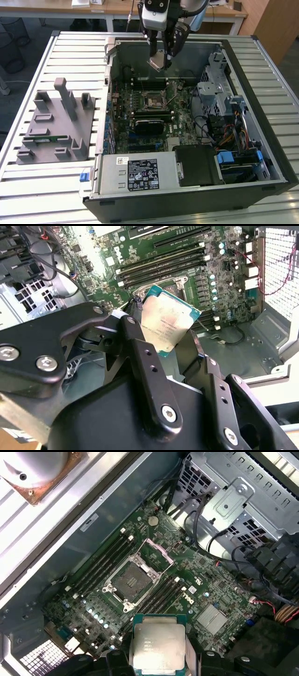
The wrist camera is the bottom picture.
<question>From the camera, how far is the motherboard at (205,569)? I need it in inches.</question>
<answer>Looking through the camera, the motherboard at (205,569) is about 14 inches away.</answer>
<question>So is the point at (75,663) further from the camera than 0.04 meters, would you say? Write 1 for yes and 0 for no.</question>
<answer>1</answer>
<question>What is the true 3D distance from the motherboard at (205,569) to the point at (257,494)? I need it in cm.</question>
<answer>Straight-line distance, the motherboard at (205,569) to the point at (257,494): 15 centimeters.</answer>
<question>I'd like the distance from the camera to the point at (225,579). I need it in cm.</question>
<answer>The point at (225,579) has a depth from the camera of 35 centimeters.</answer>
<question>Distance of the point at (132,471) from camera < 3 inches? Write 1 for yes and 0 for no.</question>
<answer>0</answer>
